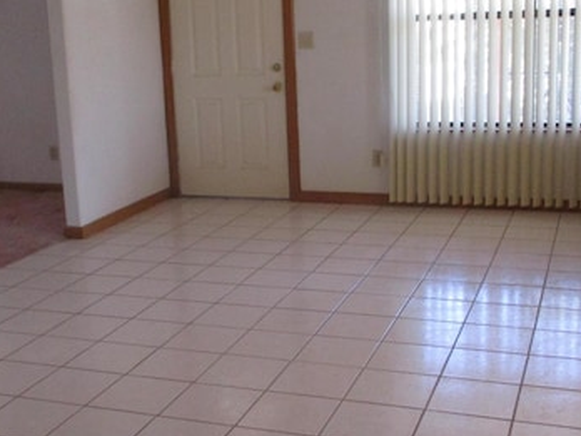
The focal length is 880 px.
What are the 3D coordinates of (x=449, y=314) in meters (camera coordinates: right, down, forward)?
(0.75, 0.46, 4.16)

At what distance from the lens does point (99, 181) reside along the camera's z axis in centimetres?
598

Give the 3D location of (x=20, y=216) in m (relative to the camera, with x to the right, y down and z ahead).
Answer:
(-2.04, -0.01, 6.55)

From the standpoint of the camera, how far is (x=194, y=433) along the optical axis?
3.05 m

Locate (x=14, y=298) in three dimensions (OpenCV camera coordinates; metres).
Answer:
(-1.48, 0.43, 4.65)

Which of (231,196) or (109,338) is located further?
(231,196)

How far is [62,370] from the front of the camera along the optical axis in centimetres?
366

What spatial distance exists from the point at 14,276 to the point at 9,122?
287 centimetres

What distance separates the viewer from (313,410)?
126 inches

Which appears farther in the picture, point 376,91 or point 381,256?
point 376,91

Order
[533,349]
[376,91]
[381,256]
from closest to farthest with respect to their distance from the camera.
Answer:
[533,349] < [381,256] < [376,91]

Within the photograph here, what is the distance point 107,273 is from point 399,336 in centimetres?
191

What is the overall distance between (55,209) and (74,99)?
139cm

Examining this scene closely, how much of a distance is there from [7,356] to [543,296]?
256 centimetres

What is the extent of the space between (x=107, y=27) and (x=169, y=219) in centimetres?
142

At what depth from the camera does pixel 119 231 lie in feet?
19.7

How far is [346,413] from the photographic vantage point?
3.18m

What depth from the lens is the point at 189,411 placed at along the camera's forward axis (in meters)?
3.22

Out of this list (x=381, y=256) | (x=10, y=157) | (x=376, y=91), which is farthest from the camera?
(x=10, y=157)

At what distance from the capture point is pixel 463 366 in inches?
140

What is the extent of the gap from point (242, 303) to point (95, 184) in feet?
6.51

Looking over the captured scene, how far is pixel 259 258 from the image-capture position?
522cm

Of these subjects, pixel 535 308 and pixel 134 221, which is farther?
pixel 134 221
